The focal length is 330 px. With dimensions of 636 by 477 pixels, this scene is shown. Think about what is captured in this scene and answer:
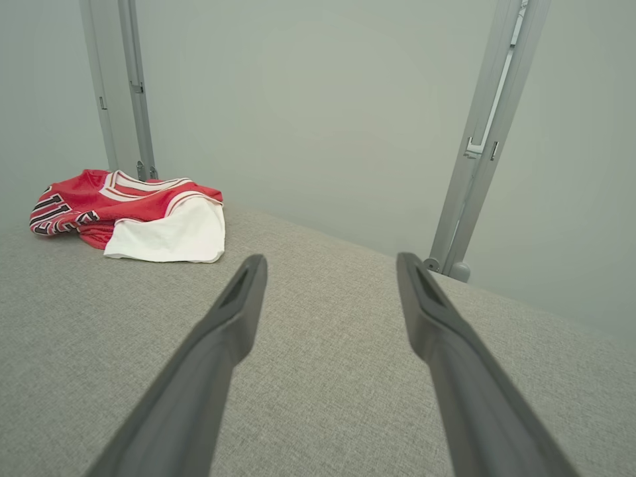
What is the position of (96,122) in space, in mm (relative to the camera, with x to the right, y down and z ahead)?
(-595, -311, 863)

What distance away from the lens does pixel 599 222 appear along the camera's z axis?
1.704ft

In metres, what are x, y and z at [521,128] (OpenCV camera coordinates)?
(0.341, -0.184, 0.537)

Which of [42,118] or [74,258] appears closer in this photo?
[74,258]

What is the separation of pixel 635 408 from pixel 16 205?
1.151 m

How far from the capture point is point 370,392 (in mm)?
236

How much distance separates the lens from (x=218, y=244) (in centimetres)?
38.3

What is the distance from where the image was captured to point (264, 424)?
212 millimetres

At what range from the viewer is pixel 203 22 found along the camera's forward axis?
0.748 m

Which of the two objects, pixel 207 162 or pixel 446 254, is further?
pixel 207 162

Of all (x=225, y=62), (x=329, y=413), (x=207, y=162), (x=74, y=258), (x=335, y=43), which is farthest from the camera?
(x=207, y=162)

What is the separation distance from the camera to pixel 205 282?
1.093ft

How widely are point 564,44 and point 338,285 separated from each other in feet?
1.661

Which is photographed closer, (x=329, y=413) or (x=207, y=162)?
(x=329, y=413)

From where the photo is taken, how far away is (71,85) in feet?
2.609

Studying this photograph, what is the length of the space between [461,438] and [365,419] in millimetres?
177

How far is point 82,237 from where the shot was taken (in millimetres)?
386

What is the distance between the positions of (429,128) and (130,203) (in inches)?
20.01

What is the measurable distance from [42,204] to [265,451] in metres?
0.405

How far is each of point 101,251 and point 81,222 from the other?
0.047 metres

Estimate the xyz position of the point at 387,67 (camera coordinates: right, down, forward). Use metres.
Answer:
(0.130, -0.317, 0.600)

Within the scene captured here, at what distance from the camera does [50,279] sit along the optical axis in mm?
322

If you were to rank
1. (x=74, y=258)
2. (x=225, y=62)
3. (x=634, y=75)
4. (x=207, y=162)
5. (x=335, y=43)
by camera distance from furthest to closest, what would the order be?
(x=207, y=162) > (x=225, y=62) > (x=335, y=43) > (x=634, y=75) > (x=74, y=258)
